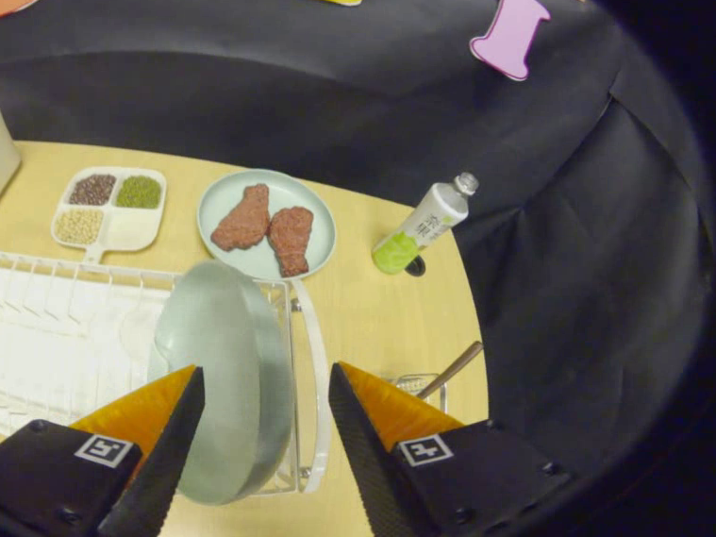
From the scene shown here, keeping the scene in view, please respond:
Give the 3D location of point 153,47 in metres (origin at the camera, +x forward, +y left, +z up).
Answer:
(0.270, 0.288, 0.413)

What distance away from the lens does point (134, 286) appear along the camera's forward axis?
0.943 ft

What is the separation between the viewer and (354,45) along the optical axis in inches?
14.86

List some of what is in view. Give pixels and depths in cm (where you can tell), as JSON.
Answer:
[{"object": "wooden table", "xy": [383, 302], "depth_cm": 48.2}, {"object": "pale grey-green plate", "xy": [222, 377]}, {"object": "white wire dish rack", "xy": [35, 340]}, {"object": "bottle", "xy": [426, 226], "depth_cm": 40.8}, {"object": "small wire basket", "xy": [411, 384]}, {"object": "brown spoon handle", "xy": [454, 369], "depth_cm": 29.3}]

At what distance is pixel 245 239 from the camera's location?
1.289ft

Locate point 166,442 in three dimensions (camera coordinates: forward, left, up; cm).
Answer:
(6.8, 5.5, -6.8)

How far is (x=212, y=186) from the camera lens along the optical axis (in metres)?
0.402

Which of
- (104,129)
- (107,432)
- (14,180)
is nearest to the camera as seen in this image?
(107,432)

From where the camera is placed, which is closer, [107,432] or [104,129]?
[107,432]

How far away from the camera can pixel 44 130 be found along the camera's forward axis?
296 millimetres

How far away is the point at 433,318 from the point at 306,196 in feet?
1.061

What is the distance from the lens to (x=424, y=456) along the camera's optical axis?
7.3cm

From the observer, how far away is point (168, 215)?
0.373 metres

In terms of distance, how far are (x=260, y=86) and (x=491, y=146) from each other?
54.9cm

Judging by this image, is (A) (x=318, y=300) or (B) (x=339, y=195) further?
(B) (x=339, y=195)

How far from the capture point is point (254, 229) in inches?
15.97

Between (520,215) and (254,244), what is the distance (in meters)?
0.833

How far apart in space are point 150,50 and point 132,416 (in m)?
0.561
